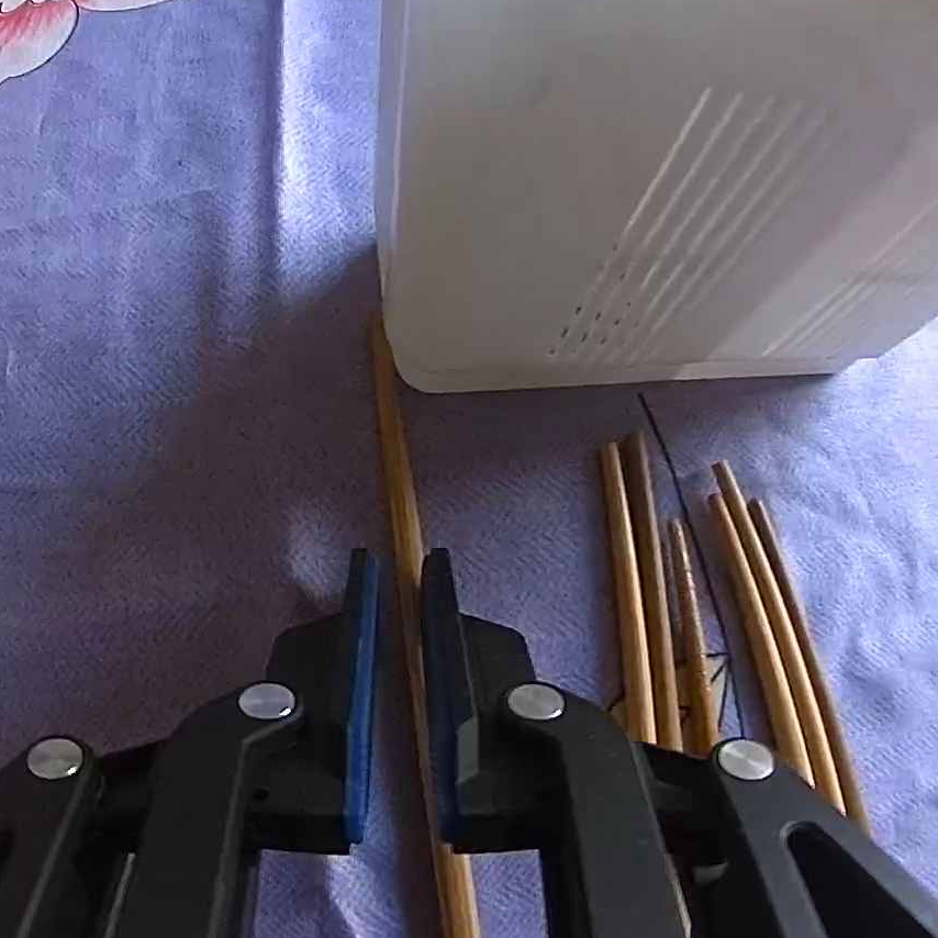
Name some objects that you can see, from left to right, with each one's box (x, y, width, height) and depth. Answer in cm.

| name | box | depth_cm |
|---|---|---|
| wooden chopstick | [599, 443, 58, 299] | 12.2 |
| wooden chopstick | [622, 431, 61, 320] | 14.1 |
| wooden chopstick | [667, 516, 51, 241] | 12.1 |
| wooden chopstick | [708, 494, 104, 288] | 12.6 |
| wooden chopstick | [713, 461, 132, 350] | 11.4 |

